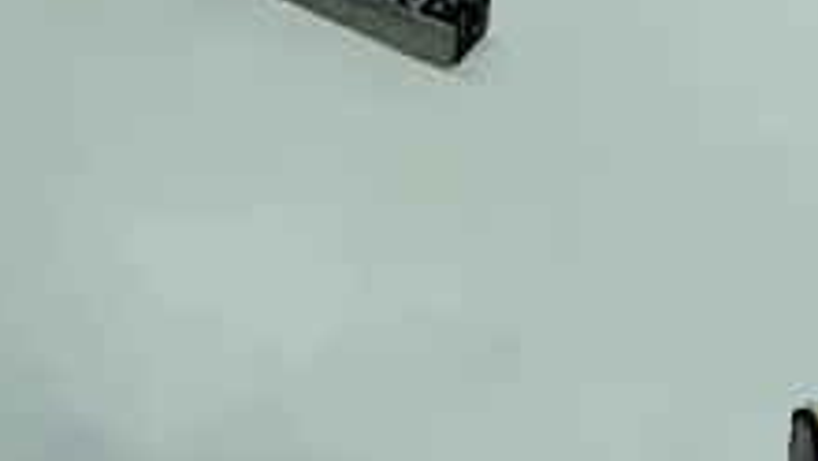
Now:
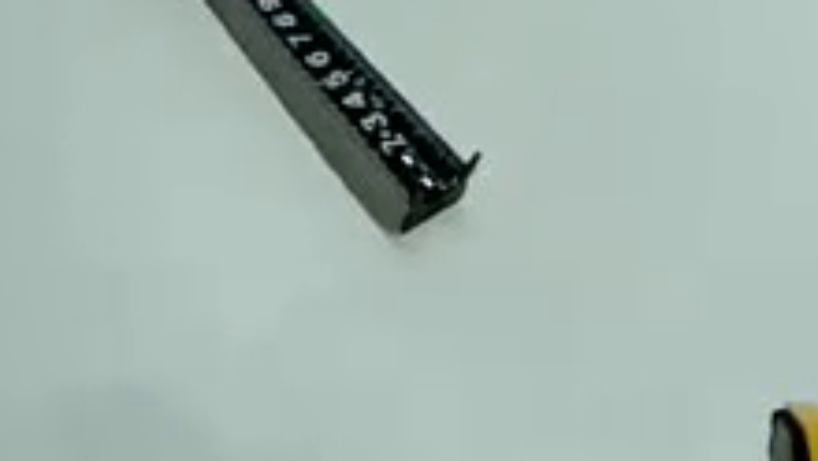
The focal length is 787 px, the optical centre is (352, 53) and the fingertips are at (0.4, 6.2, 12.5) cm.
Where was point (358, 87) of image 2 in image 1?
out of view
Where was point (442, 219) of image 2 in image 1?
[481, 44]
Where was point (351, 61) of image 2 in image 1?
out of view
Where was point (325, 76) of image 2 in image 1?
out of view
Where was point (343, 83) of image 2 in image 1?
out of view
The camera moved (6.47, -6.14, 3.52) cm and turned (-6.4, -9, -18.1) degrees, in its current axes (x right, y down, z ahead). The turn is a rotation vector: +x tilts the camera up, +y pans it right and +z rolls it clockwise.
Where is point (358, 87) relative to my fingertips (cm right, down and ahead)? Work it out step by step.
Same point in image 1: out of view, so can't triangulate
Depth by eye ≈ 25.1 cm
Right of the camera = (x − centre x) × depth / focal length = (358 − 352) × 25.1 / 787 = 0.2 cm
Down from the camera = (y − centre y) × depth / focal length = (87 − 53) × 25.1 / 787 = 1.1 cm
From the fingertips = (right, down, depth) − fingertips = (0.2, 1.1, 25.1) − (0.4, 6.2, 12.5) = (-0.2, -5.1, 12.6) cm
Between the fingers? no
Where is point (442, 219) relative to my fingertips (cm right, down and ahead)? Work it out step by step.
Same point in image 1: (481, 44)
Lens distortion: small
Corrected for the turn = (481, 44) rotated by (6.4, 9, 18.1) degrees = (622, 17)
Parallax in y = 17 − 219 = -202 px
Pixels from centre = 17 − 53 = -36 px
Depth = (focal length × move down − pixels from centre × move ahead) / parallax = (787 × (-6.14) − (-36) × 3.52) / (-202) = (-4832.18 − (-126.72)) / (-202) = -4705.46 / (-202) = 23.3 cm
Right of the camera = (x − centre x) × depth / focal length = (442 − 352) × 23.3 / 787 = 2.7 cm
Down from the camera = (y − centre y) × depth / focal length = (219 − 53) × 23.3 / 787 = 4.9 cm
From the fingertips = (right, down, depth) − fingertips = (2.7, 4.9, 23.3) − (0.4, 6.2, 12.5) = (2.3, -1.3, 10.8) cm
Between the fingers? no
